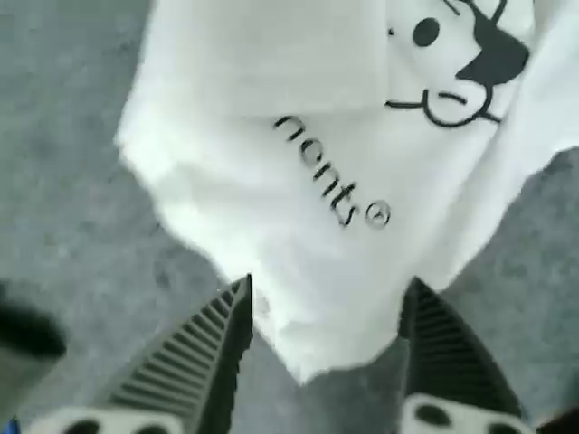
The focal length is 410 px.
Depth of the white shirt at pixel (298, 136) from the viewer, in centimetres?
15.7
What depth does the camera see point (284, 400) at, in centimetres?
22.1
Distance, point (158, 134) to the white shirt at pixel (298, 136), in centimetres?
5.3
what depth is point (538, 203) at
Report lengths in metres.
0.183
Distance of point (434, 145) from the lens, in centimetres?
15.7
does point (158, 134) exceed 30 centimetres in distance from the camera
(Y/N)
N.
